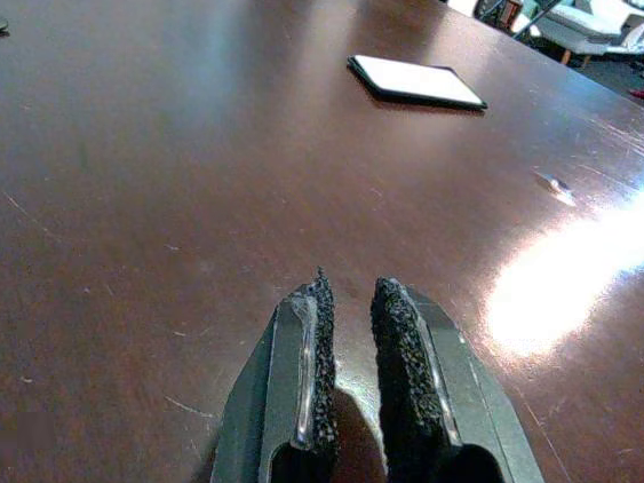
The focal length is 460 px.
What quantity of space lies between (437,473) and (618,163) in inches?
13.29

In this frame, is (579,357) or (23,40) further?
(23,40)

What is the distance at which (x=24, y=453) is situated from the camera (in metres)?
0.094

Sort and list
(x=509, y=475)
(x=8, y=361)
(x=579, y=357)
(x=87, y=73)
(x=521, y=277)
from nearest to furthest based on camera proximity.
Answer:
(x=509, y=475) → (x=8, y=361) → (x=579, y=357) → (x=521, y=277) → (x=87, y=73)

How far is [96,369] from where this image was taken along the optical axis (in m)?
0.111

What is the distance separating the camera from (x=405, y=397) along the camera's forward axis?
3.03 inches

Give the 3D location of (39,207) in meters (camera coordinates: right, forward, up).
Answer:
(-0.090, 0.144, 0.011)

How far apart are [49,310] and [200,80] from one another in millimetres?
163

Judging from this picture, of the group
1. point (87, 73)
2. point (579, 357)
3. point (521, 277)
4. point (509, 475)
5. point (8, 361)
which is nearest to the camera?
point (509, 475)

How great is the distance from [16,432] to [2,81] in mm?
161

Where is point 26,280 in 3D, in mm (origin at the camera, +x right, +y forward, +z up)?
(-81, 124, -11)

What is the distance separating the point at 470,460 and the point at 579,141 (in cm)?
34.1

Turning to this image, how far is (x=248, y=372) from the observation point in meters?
0.080

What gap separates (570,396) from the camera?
147 millimetres

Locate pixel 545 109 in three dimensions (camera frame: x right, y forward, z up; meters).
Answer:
(0.183, 0.383, 0.109)

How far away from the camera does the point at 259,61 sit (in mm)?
286

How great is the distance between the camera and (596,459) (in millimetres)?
132

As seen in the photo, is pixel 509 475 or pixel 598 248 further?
pixel 598 248

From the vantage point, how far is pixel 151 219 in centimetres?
15.4

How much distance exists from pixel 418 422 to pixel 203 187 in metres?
0.131

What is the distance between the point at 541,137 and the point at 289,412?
12.59 inches

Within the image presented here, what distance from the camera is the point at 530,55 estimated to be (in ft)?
1.700
